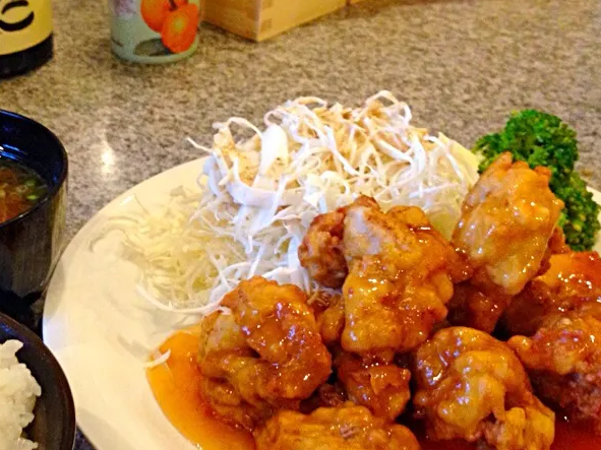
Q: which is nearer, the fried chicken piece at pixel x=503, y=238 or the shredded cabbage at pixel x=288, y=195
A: The fried chicken piece.
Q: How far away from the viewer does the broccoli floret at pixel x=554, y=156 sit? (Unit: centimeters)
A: 43.3 centimeters from the camera.
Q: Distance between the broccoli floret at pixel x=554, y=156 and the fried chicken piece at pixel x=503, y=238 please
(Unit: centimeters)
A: Roughly 8.9 centimeters in a straight line.
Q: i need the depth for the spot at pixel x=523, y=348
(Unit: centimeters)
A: I'd say 36.5 centimeters.
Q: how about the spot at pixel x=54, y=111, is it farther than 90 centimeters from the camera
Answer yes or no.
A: no
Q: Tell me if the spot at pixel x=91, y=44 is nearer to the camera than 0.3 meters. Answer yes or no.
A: no
